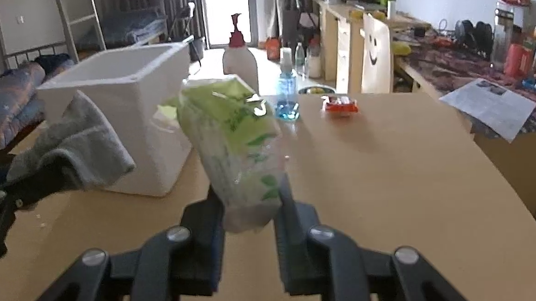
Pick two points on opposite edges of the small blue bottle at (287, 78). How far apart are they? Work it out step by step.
True size ≈ 13.1 cm
Endpoints: (287, 47), (287, 121)
Size in pixels = 121 − 47 = 74 px
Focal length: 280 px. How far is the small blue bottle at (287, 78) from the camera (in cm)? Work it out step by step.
Depth = focal length × true size / size in pixels = 280 × 13.1 / 74 = 49.6 cm
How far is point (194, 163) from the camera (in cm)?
41.0
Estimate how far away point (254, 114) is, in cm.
11.0
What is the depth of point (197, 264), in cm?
6.7
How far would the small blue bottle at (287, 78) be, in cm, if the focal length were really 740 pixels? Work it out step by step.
Depth = focal length × true size / size in pixels = 740 × 13.1 / 74 = 131.0 cm
